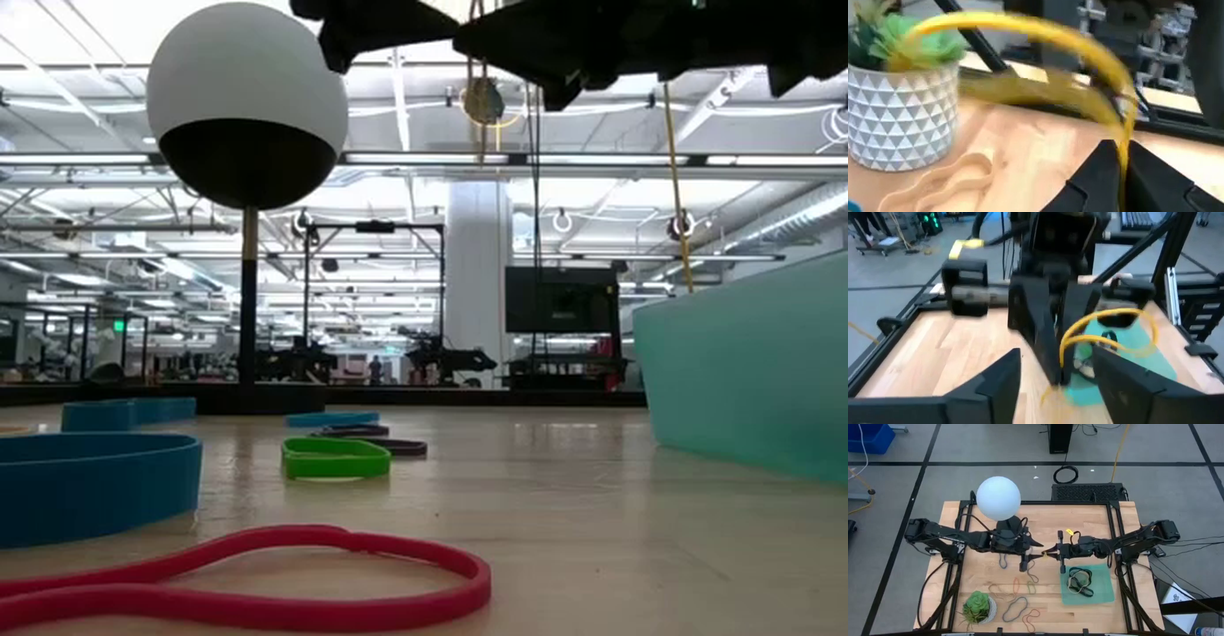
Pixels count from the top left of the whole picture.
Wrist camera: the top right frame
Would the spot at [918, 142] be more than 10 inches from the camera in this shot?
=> yep
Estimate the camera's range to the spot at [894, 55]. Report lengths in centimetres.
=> It's roughly 38.3 centimetres from the lens.
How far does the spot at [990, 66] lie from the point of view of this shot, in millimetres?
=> 579 millimetres.
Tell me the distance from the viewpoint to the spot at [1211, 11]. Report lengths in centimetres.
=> Looks like 11.5 centimetres.
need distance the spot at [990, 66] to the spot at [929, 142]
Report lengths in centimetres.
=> Just about 18.7 centimetres.
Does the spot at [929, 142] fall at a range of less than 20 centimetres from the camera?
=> nope
